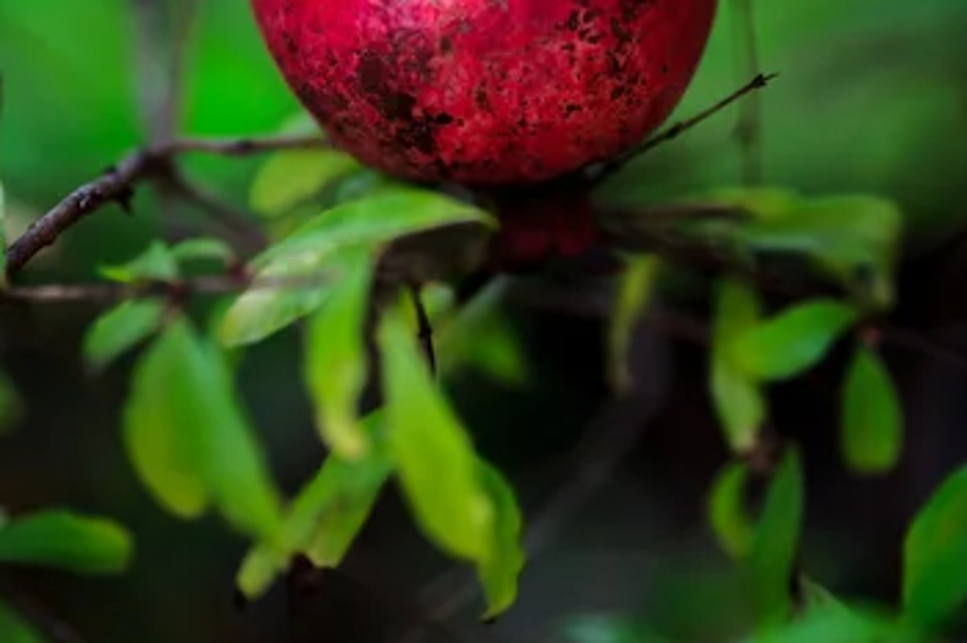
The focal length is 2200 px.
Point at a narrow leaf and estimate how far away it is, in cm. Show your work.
Pixel: (432, 451)
Endpoints: (385, 318), (473, 561)
Size in the image = √((473 − 385)² + (561 − 318)²) = 258 px
True size ≈ 4.1 cm
Depth = focal length × true size / size in the image = 2200 × 4.1 / 258 = 35.0 cm
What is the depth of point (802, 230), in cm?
51.5
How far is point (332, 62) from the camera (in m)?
0.422
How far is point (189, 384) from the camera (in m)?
0.356
